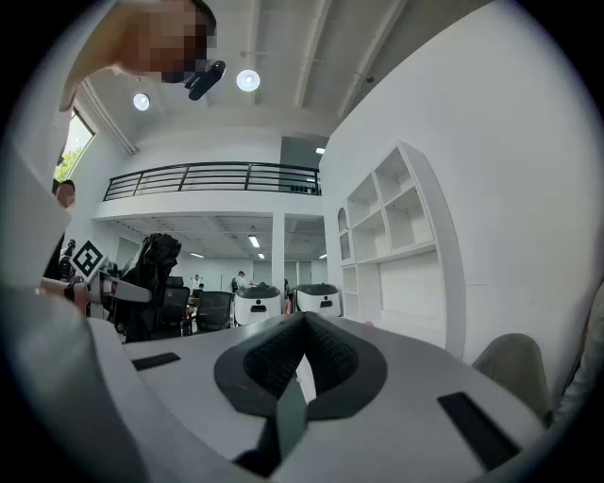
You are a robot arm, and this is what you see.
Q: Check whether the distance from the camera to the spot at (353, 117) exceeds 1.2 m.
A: Yes
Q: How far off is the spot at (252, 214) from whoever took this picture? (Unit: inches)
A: Approx. 102.0 in
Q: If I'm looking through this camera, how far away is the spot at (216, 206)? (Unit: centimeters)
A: Approx. 236.4 cm
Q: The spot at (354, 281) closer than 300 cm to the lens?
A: Yes
